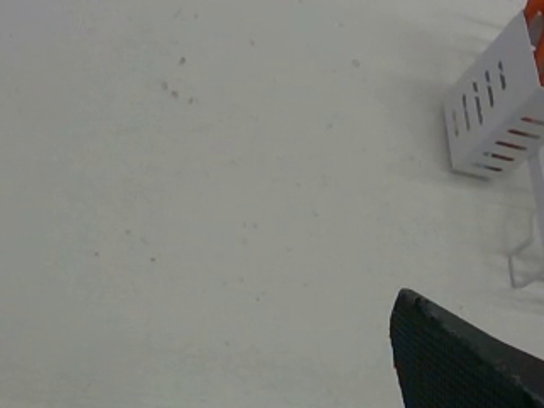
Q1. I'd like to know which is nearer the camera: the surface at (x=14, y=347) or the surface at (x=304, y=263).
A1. The surface at (x=14, y=347)

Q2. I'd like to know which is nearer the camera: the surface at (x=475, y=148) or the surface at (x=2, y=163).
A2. The surface at (x=2, y=163)

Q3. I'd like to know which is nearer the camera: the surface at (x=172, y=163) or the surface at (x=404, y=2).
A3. The surface at (x=172, y=163)

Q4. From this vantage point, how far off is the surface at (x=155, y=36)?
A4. Roughly 0.552 m

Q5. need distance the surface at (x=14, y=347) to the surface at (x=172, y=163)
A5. Roughly 0.178 m

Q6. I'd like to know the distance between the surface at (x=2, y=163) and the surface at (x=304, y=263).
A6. Roughly 0.227 m

